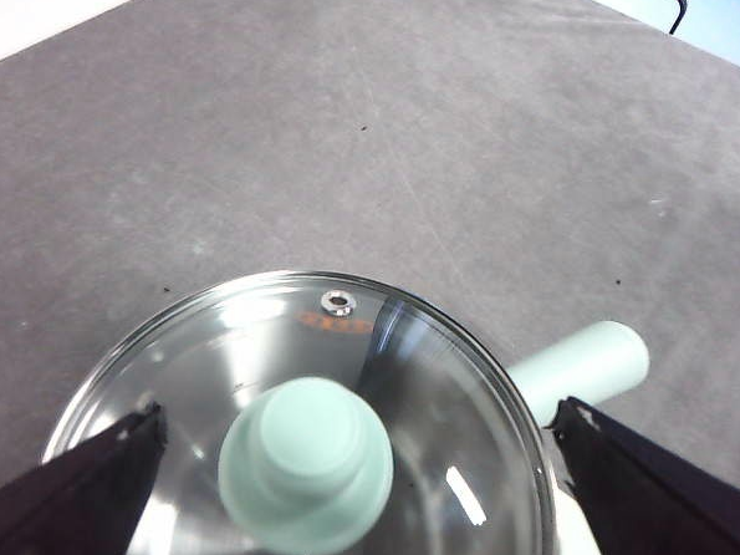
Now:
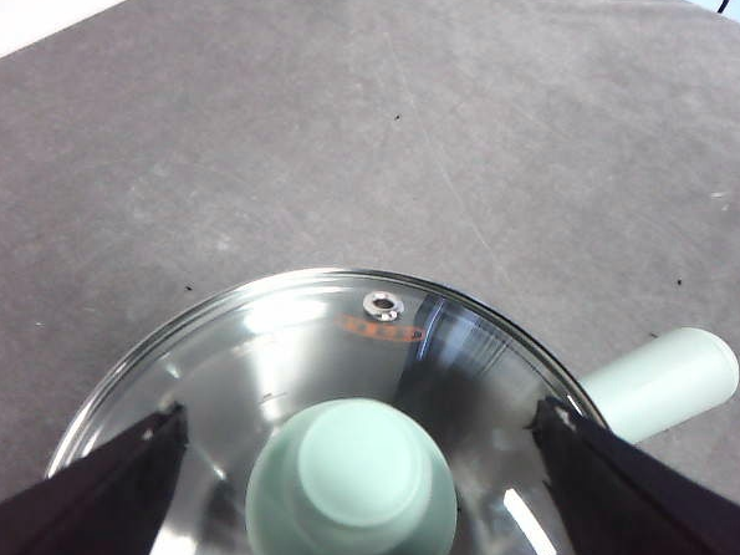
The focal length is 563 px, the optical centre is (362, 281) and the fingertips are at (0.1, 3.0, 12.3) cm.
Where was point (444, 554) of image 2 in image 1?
[382, 498]
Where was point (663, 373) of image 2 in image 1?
[583, 361]
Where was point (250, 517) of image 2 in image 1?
[223, 477]
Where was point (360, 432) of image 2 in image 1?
[311, 402]
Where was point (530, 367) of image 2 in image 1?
[463, 355]
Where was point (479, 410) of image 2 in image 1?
[418, 388]
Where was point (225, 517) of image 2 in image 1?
[201, 493]
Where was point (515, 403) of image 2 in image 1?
[448, 384]
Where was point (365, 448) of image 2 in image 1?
[314, 414]
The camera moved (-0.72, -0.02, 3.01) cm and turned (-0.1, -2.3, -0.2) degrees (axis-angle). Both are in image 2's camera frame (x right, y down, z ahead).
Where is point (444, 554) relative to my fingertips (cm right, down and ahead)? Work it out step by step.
Match in image 1: (382, 498)
Lens distortion: small
With the camera's turn undone = (382, 498) rotated by (0.1, 2.3, 0.2) degrees = (404, 497)
Disparity in y = 497 - 554 = -57 px
Pixels from centre = 497 - 281 = 216 px
Depth = (focal length × move down - pixels from centre × move ahead) / disparity = (563 × (-0.02) - 216 × 3.01) / (-57) = (-11.26 - 650.16) / (-57) = -661.42 / (-57) = 11.6 cm
Right of the camera = (x - centre x) × depth / focal length = (444 - 362) × 11.6 / 563 = 1.7 cm
Down from the camera = (y - centre y) × depth / focal length = (554 - 281) × 11.6 / 563 = 5.6 cm
From the fingertips = (right, down, depth) - fingertips = (1.7, 5.6, 11.6) - (0.1, 3.0, 12.3) = (1.6, 2.6, -0.7) cm
Would closing now pinch that exact spot? no
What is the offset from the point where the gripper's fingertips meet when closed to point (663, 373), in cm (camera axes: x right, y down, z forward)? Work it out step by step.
Match in image 1: (583, 361)
Lens distortion: small
With the camera's turn undone = (583, 361) rotated by (0.1, 2.3, 0.2) degrees = (609, 362)
Disparity in x = 609 - 663 = -54 px
Pixels from centre = 609 - 362 = 247 px
Depth = (focal length × move right - pixels from centre × move ahead) / disparity = (563 × (-0.72) - 247 × 3.01) / (-54) = (-405.36 - 743.47) / (-54) = -1148.83 / (-54) = 21.3 cm
Right of the camera = (x - centre x) × depth / focal length = (663 - 362) × 21.3 / 563 = 11.4 cm
Down from the camera = (y - centre y) × depth / focal length = (373 - 281) × 21.3 / 563 = 3.5 cm
From the fingertips = (right, down, depth) - fingertips = (11.4, 3.5, 21.3) - (0.1, 3.0, 12.3) = (11.3, 0.5, 9.0) cm
Would closing now pinch that exact spot? no
